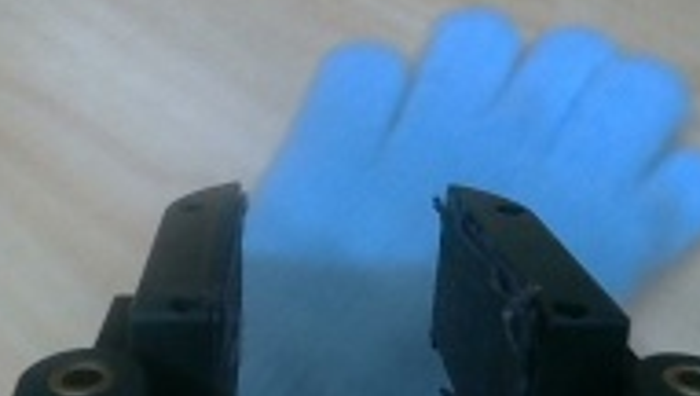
Query: Depth to the blue glove located at x=478, y=148, please. Answer in a sentence.
Result: Measured from the camera, the blue glove located at x=478, y=148 is 17.1 cm away.
Query: What distance is there between the blue glove located at x=478, y=148 and the spot at x=529, y=258? Answer in a sentence.
Result: The spot at x=529, y=258 lies at a distance from the blue glove located at x=478, y=148 of about 8.8 cm.
Query: Not the pixel distance, the real one: how far is the spot at x=31, y=163 from the spot at x=170, y=291? Answer in a sentence.
Result: The 3D distance between the spot at x=31, y=163 and the spot at x=170, y=291 comes to 11.5 cm.
Query: depth from camera for the spot at x=170, y=291
Answer in a sentence.
Result: Measured from the camera, the spot at x=170, y=291 is 7.6 cm away.
Query: Please tell me the depth of the spot at x=529, y=258 as seen from the camera. Answer in a sentence.
Result: In this image, the depth of the spot at x=529, y=258 is roughly 8.5 cm.
Query: Between the spot at x=419, y=357 and the spot at x=342, y=111, how much farther out is the latter? Answer in a sentence.
Result: The extra depth of the spot at x=342, y=111 over the spot at x=419, y=357 is 2.9 cm.
Query: How far away does the spot at x=423, y=383 sit from the point where this was shot? Answer in a sentence.
Result: From where the picture was taken, the spot at x=423, y=383 is about 14.7 cm away.
